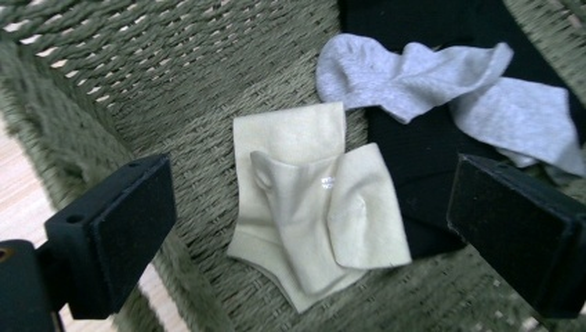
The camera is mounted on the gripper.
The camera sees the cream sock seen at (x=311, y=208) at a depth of one hundred ninety millimetres.
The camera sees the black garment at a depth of two hundred ten millimetres.
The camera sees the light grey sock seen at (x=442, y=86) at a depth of one hundred ninety-seven millimetres.
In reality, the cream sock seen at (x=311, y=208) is one hundred six millimetres wide.
